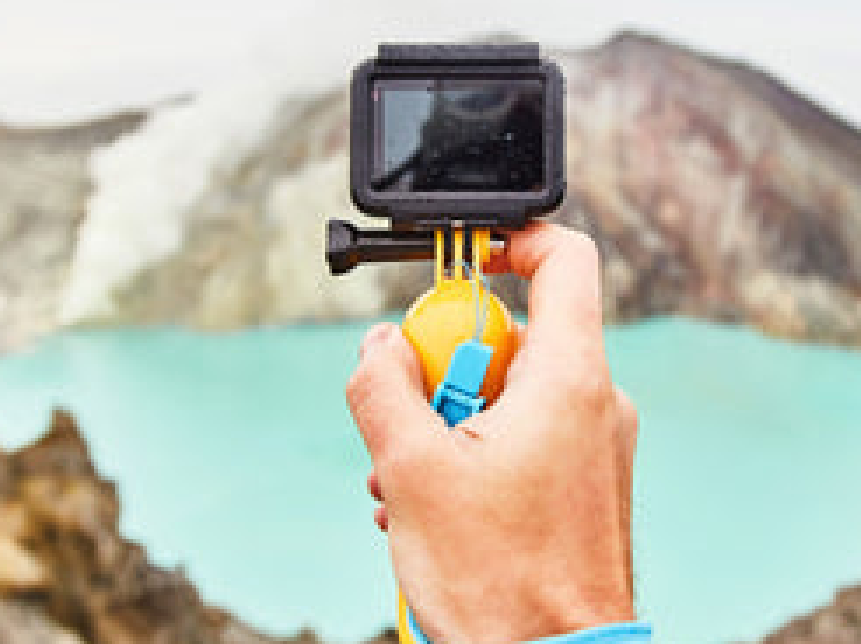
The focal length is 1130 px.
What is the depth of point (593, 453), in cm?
27.1
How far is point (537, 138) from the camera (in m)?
0.336
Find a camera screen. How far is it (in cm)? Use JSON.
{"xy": [456, 134], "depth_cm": 33.7}
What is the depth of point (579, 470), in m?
0.268
